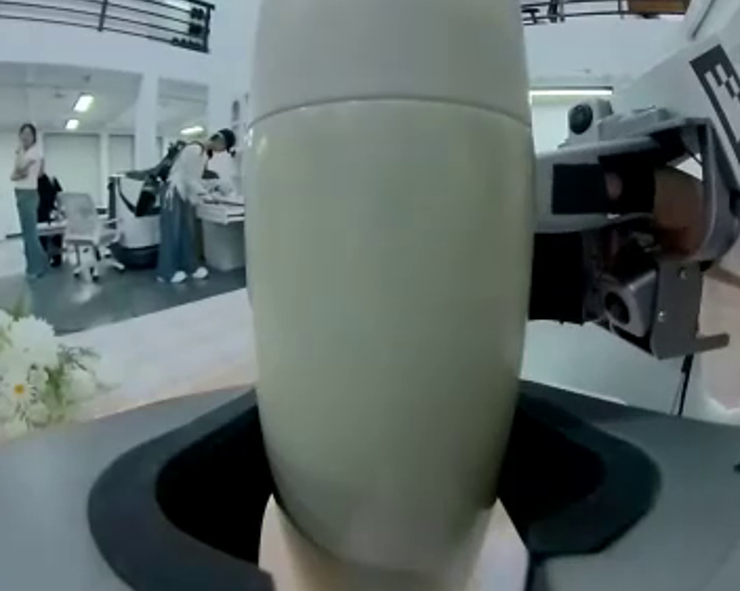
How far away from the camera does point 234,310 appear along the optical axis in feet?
1.904

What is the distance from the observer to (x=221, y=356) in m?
0.434

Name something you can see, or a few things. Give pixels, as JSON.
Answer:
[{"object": "pale bottle", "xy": [394, 320]}]

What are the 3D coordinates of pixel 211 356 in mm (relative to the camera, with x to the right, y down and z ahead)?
(-221, 91, 430)

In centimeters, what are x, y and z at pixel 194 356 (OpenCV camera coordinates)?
(-24.6, 9.3, 42.7)

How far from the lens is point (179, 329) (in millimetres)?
492

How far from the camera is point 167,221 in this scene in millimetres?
2660

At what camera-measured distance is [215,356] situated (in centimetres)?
43.3

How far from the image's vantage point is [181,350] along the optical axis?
1.431 ft

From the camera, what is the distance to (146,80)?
3.006 meters

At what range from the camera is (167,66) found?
3.132 m
